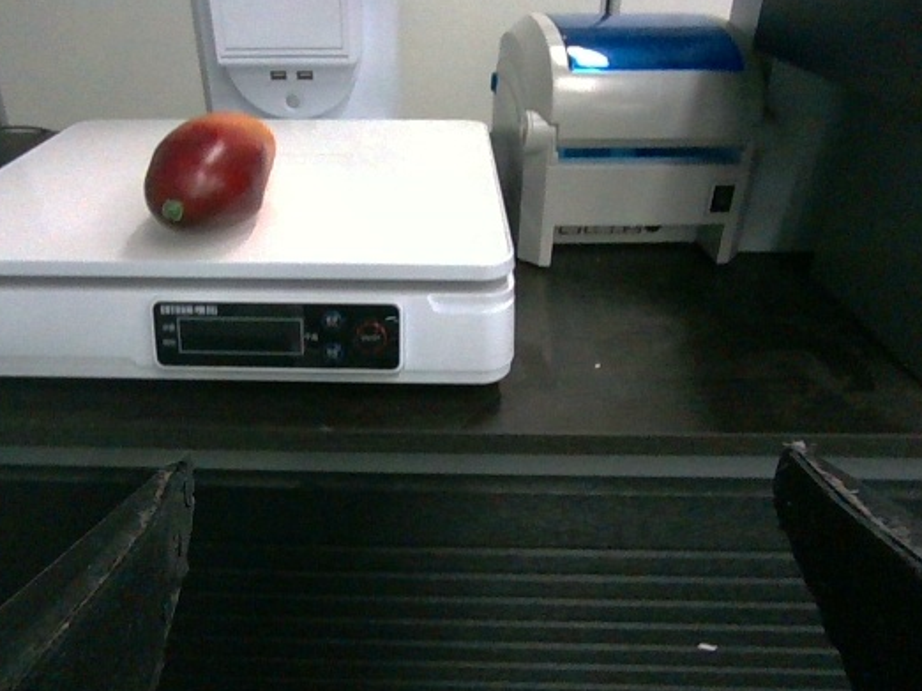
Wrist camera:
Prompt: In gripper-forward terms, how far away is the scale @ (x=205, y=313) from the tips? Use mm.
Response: Looks like 251 mm.

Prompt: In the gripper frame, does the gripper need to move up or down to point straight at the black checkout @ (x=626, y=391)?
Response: It's down in the gripper's frame.

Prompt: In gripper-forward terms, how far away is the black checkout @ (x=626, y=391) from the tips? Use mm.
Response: Looks like 269 mm.

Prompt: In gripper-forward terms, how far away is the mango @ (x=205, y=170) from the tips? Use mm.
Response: Looks like 278 mm.

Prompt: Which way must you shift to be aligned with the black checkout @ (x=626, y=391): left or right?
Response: I'm going with right.

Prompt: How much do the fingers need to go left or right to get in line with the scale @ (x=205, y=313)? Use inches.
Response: About 4.8 in to the left.

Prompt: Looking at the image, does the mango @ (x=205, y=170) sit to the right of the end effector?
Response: No

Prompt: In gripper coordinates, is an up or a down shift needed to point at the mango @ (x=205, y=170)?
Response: Move the gripper down.

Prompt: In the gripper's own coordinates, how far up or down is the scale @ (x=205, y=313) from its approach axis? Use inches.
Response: Go 4.6 in down.

